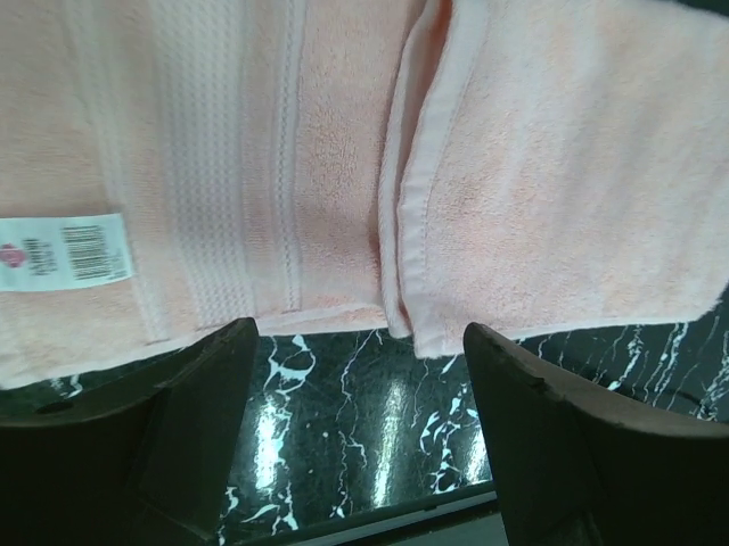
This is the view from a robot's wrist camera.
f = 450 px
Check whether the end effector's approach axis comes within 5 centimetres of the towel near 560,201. No
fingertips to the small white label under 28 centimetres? Yes
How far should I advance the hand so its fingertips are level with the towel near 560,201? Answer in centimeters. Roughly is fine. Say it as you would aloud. Ten centimetres
